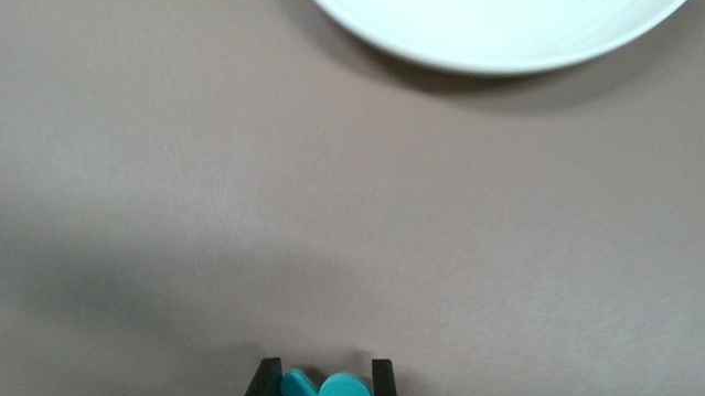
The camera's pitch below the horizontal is 76 deg.
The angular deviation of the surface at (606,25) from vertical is 52 deg.
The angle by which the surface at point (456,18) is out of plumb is 83 deg.
